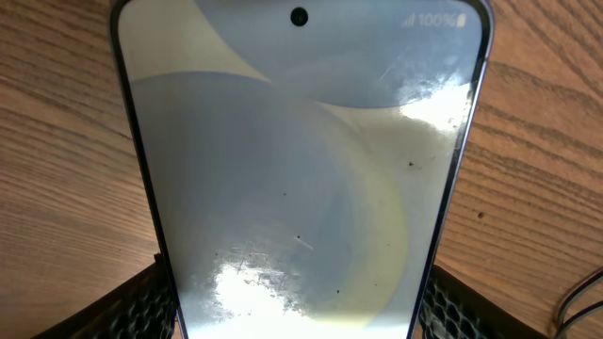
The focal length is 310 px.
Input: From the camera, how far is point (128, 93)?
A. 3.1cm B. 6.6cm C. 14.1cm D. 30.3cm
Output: B
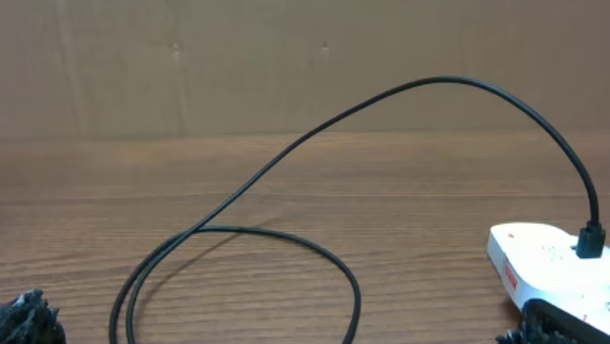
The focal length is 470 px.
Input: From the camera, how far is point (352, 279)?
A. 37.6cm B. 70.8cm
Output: A
